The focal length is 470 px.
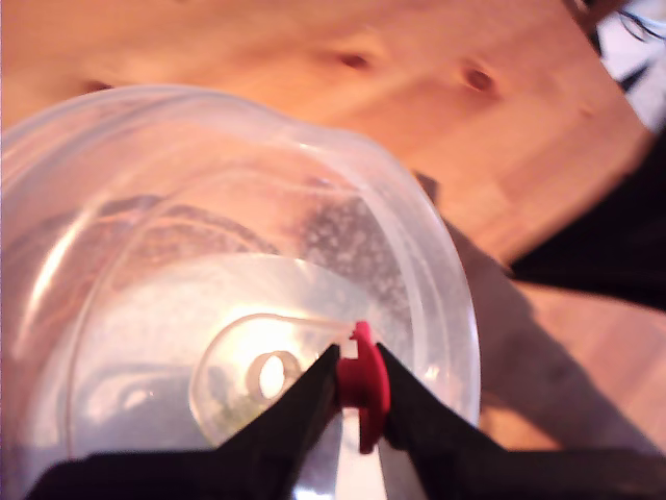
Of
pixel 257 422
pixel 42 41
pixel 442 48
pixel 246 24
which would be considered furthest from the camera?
pixel 442 48

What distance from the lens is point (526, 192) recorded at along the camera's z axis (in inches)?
14.54

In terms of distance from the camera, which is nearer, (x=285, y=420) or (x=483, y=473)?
(x=483, y=473)

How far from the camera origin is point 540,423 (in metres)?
0.32

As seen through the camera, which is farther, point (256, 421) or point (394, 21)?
point (394, 21)

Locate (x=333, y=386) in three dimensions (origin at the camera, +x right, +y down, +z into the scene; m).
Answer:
(-0.003, 0.029, 0.108)

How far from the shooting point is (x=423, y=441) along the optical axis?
0.08 m

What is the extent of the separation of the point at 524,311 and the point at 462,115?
156mm

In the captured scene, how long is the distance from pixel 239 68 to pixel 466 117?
0.572 ft

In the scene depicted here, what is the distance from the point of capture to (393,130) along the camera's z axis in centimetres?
33.5

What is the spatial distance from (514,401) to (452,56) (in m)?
0.27

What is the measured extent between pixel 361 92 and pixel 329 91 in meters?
0.03

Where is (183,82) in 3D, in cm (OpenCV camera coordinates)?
(-9.6, -10.6, 28.3)

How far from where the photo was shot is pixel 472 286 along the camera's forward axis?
326 mm

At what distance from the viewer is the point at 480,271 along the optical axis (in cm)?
33.2

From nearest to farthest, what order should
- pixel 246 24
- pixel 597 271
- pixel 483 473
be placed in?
pixel 483 473 → pixel 597 271 → pixel 246 24

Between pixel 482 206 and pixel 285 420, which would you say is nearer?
pixel 285 420

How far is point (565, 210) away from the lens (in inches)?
15.00

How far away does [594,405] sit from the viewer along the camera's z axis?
340 mm

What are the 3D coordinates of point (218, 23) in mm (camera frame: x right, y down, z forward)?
(-81, -151, 302)

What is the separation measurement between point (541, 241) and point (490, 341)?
0.464ft

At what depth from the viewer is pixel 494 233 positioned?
0.35 m

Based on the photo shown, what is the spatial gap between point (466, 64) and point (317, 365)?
338 mm
